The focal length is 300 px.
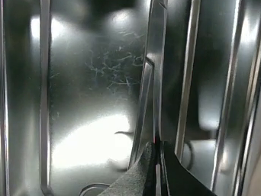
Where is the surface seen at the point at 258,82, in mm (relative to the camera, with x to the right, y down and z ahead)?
(79, -10, 174)

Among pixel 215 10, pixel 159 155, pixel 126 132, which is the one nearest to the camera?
pixel 159 155

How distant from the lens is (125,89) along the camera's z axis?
18.7 cm

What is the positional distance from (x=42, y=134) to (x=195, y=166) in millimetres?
103

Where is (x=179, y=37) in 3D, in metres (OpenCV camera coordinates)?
(0.030, -0.036, 0.177)

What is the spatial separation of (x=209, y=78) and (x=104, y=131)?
0.076 m

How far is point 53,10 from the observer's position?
0.184 metres

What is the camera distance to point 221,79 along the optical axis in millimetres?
178

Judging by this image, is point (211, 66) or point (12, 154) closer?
point (211, 66)

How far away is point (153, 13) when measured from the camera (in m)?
0.175

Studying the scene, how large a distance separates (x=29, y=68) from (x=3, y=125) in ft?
0.143

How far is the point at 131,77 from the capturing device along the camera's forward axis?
0.185 m

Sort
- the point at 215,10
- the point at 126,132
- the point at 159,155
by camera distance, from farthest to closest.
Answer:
the point at 126,132, the point at 215,10, the point at 159,155

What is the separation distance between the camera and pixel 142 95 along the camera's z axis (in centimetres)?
18.6

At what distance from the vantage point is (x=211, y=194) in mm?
82

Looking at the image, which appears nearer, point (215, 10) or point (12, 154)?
point (215, 10)

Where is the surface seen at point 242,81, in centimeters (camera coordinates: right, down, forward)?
(6.9, -1.0, 17.5)

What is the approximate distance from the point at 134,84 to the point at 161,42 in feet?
0.099

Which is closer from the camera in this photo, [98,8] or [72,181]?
[98,8]

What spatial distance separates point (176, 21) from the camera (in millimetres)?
175

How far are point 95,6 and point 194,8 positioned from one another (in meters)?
0.058

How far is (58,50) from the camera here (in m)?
0.189

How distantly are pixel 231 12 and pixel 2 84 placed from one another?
14.9 cm
